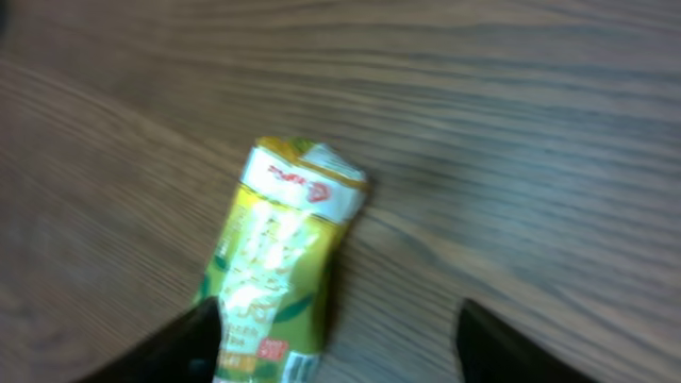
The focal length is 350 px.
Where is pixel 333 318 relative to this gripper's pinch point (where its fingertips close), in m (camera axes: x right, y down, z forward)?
(-0.002, 0.034, 0.090)

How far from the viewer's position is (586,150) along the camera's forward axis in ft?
0.52

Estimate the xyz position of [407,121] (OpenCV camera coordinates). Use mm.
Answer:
(36, -36, 180)

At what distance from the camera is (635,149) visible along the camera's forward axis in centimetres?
15.2

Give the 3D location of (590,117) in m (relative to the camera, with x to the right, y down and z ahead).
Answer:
(0.116, -0.033, 0.158)

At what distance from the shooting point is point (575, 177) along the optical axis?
0.517 ft

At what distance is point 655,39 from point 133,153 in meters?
0.29

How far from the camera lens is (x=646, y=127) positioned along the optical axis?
0.15m

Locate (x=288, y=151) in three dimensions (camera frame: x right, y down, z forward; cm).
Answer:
(-2.0, -1.6, 14.5)

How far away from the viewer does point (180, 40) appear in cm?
22.3

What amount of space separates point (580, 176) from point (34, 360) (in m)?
0.36

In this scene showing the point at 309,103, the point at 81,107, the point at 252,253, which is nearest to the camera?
the point at 252,253

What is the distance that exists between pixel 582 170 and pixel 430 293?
91mm

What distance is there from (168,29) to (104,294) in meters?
0.18

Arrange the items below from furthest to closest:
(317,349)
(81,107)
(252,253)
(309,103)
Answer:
1. (81,107)
2. (309,103)
3. (317,349)
4. (252,253)

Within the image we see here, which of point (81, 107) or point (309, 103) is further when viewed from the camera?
point (81, 107)

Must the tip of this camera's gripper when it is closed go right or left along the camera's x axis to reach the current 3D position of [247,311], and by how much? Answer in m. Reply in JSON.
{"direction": "left", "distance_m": 0.038}

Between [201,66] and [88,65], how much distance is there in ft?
0.31

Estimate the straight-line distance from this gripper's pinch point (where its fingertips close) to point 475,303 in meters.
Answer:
0.04

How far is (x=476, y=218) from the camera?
16.8 centimetres

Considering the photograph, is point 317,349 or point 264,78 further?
point 264,78

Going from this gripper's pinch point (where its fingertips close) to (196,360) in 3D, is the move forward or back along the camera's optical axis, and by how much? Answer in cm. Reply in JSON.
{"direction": "back", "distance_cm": 1.7}

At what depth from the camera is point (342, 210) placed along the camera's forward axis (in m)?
0.15

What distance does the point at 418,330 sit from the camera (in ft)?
0.57

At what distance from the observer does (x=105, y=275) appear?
0.750 ft

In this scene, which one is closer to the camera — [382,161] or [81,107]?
[382,161]

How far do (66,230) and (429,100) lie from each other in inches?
10.09
